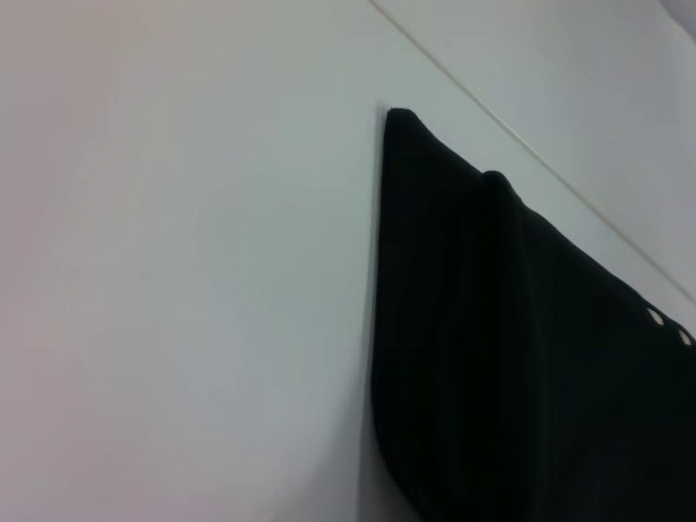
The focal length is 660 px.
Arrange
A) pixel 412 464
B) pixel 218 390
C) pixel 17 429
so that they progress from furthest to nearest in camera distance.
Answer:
1. pixel 412 464
2. pixel 218 390
3. pixel 17 429

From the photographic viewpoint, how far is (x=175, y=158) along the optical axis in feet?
0.716

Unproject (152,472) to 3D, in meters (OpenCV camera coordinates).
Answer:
(-0.048, 0.053, 0.170)

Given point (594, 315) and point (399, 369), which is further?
point (594, 315)

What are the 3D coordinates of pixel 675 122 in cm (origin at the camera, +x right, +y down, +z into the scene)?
(34.2, -14.6, 68.3)

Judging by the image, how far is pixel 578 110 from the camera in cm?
49.2

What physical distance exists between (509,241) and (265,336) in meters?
0.147

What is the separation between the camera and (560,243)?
1.211 ft

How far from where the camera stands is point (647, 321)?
398mm

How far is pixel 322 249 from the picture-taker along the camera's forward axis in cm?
25.0

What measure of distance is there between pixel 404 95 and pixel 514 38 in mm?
166

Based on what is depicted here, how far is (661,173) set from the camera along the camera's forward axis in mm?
577

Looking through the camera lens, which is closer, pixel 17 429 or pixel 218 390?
pixel 17 429

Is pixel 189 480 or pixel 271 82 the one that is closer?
pixel 189 480

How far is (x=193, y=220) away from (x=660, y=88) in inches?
25.08

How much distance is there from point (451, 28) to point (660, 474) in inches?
10.74

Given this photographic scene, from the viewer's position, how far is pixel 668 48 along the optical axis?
31.58 inches

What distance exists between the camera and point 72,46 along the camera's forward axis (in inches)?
8.20

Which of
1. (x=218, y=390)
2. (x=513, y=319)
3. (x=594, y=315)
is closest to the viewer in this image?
(x=218, y=390)

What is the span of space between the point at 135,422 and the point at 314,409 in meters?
0.063

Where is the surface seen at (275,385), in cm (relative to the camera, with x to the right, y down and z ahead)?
(-2.0, 3.8, 20.9)

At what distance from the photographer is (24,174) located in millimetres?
180

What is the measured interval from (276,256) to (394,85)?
0.144 meters
